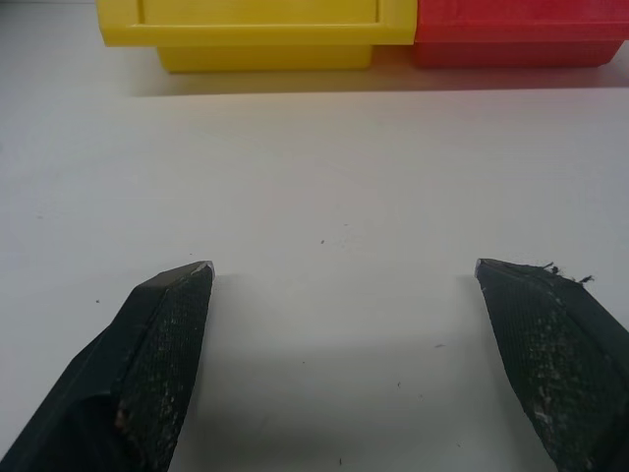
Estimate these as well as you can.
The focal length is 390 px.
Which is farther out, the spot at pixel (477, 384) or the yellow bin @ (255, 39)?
the yellow bin @ (255, 39)

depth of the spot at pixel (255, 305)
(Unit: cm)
11 cm

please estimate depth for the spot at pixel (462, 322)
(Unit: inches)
4 in

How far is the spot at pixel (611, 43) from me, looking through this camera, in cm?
15 cm

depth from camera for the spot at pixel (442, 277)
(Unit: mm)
109 mm

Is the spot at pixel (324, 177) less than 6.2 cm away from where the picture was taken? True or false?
false

